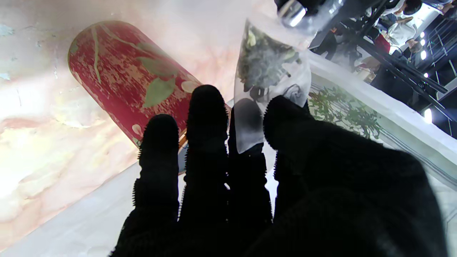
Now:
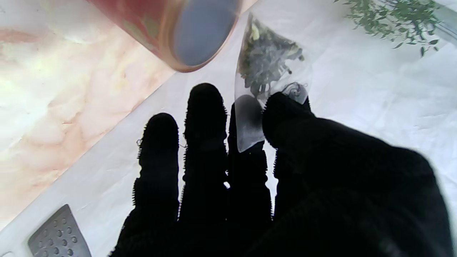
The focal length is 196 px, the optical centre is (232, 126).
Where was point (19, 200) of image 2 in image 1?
out of view
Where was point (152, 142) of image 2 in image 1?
on the gripper
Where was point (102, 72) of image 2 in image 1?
[87, 150]
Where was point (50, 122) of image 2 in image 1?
[12, 197]
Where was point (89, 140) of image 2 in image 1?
[45, 215]
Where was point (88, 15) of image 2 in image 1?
[93, 107]
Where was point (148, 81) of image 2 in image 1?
[128, 157]
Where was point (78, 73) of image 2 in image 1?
[64, 151]
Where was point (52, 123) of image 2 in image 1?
[14, 199]
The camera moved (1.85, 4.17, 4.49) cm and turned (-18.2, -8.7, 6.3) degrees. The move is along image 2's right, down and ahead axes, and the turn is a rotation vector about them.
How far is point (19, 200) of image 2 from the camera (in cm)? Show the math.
Same point in image 1: out of view, so can't triangulate
Depth ≈ 33.4 cm
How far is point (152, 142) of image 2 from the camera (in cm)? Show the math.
Same point in image 1: it moves with the camera, so can't triangulate
Depth ≈ 9.6 cm
